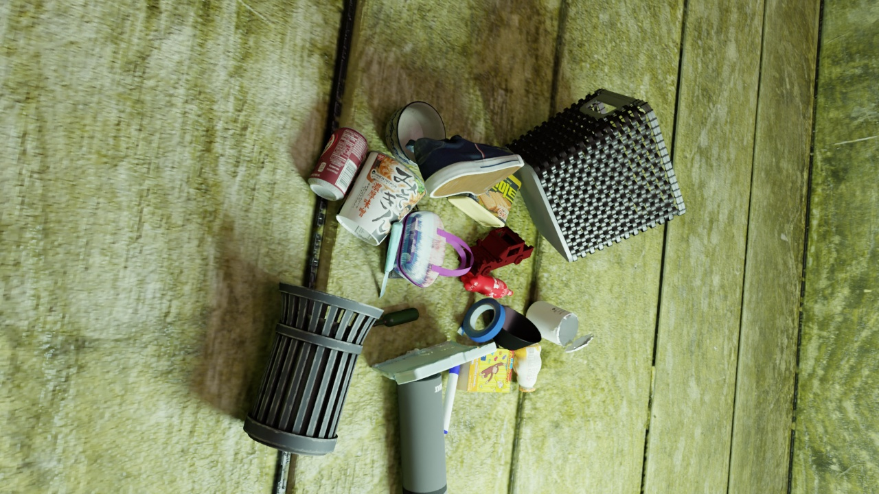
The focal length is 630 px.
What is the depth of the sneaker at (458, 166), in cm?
110.5
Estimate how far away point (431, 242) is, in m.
1.117
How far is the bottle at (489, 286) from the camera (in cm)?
129.7
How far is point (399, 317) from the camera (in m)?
1.129
